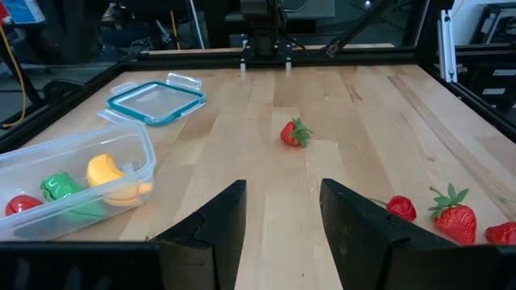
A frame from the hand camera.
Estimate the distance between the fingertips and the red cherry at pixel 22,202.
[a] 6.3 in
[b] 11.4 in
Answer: b
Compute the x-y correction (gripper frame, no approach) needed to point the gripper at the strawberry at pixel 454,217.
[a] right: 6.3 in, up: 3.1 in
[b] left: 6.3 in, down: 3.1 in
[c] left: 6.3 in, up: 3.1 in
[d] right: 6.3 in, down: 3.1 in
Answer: d
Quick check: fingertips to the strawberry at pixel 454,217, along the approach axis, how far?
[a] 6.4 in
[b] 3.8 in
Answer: b
